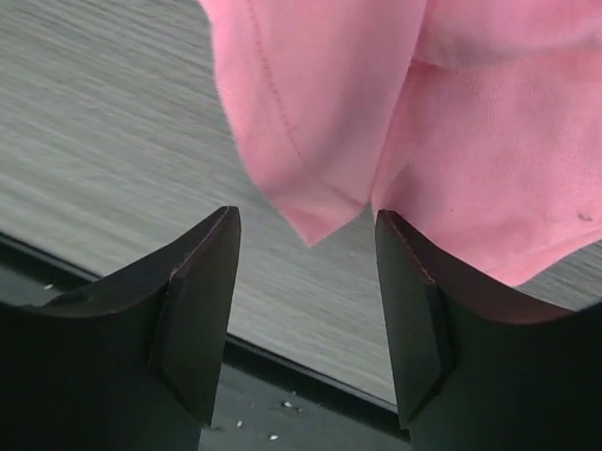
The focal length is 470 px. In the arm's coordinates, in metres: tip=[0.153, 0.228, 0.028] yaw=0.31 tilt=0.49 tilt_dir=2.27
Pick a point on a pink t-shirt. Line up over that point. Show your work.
Pink t-shirt: at (324, 94)
Going straight down, the gripper lands at: (311, 206)
Gap right in the picture ~ 0.005 m
Gap up in the picture ~ 0.041 m
Picture right, in the arm's axes = (cos(yaw), sin(yaw)) = (cos(0.31), sin(0.31)) = (0.952, 0.305)
Picture up, in the arm's axes = (-sin(yaw), cos(yaw)) = (-0.305, 0.952)
Move = gap right * picture right + gap up * picture up = 0.005 * (0.952, 0.305) + 0.041 * (-0.305, 0.952) = (-0.008, 0.041) m
New position = tip + move = (0.153, 0.228) + (-0.008, 0.041) = (0.145, 0.269) m
Length of the move = sqrt((-0.008)**2 + 0.041**2) = 0.042 m
Lined up before the move (within 0.02 m)? 0.042 >= 0.02, so no
